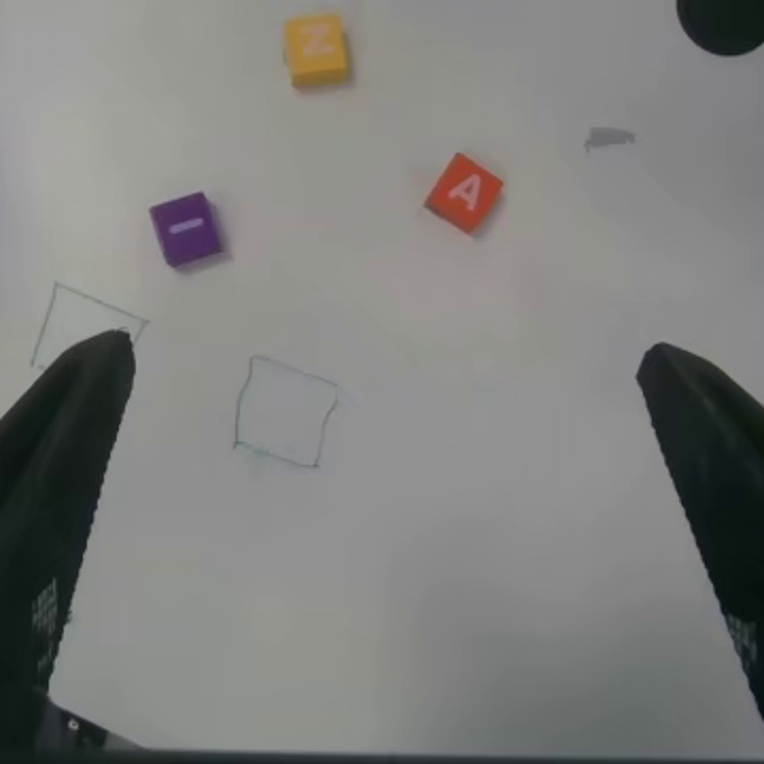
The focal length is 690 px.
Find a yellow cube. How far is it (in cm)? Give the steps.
Location: (317, 39)
Endpoints: (288, 53), (345, 46)
Span in pixels = √((345 - 288)² + (53 - 46)²) = 57 px
Real span ≈ 3.0 cm
Depth = focal length × real span / span in pixels = 690 × 3.0 / 57 = 36.3 cm
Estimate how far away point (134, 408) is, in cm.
36.6
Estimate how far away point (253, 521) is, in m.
0.368
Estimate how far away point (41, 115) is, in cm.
36.6
